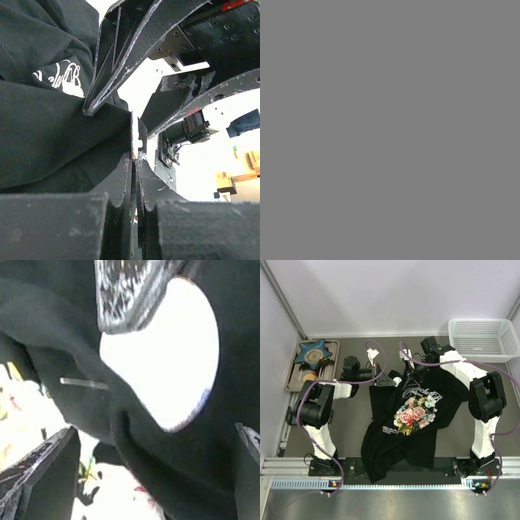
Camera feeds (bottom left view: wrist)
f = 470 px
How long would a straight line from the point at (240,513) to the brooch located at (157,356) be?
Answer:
0.049 m
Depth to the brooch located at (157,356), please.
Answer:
0.125 m
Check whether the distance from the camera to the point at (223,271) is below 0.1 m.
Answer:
No
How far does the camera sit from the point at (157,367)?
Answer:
0.124 m
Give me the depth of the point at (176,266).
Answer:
0.122 m
